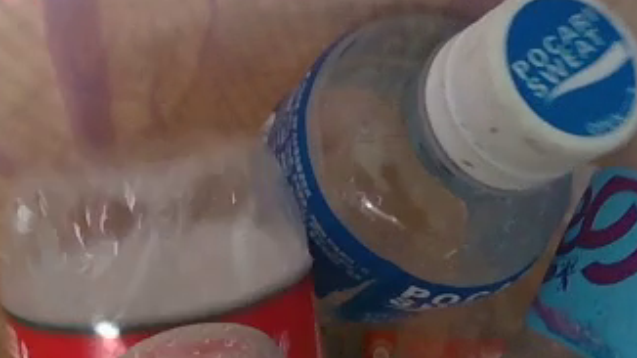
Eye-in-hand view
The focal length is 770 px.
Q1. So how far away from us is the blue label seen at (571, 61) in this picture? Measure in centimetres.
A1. 11.9 centimetres

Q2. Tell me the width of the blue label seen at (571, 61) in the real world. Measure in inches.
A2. 0.9 inches

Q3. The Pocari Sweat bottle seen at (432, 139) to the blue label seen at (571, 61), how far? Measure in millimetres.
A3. 28 millimetres

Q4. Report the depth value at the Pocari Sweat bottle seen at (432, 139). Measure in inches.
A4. 5.4 inches

